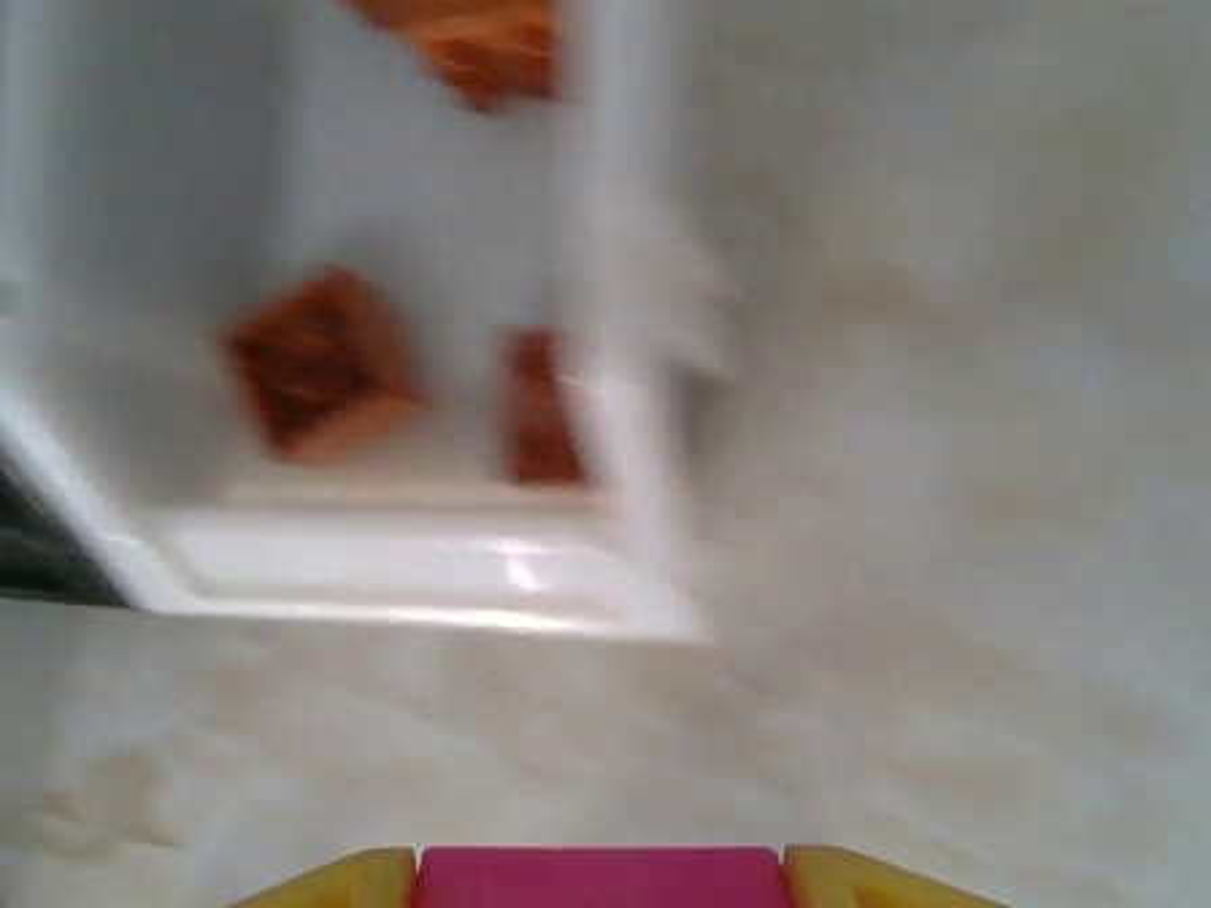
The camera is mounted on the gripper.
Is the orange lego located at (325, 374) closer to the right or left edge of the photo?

Left.

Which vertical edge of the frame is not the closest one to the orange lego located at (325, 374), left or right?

Right.

